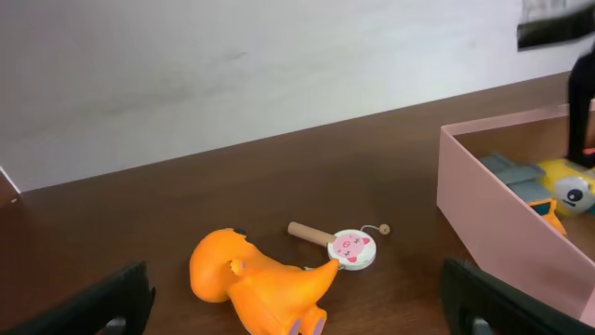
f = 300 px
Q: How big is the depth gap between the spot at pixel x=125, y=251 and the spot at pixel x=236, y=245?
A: Roughly 11.8 cm.
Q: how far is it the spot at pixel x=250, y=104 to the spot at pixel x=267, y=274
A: Roughly 41.4 cm.
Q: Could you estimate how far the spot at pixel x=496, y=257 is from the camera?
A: Roughly 24.5 cm.
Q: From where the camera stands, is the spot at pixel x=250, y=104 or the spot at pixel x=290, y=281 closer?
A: The spot at pixel x=290, y=281.
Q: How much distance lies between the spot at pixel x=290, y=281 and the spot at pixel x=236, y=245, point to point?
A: Roughly 6.9 cm.
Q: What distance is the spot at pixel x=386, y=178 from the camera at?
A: Roughly 42.9 cm.
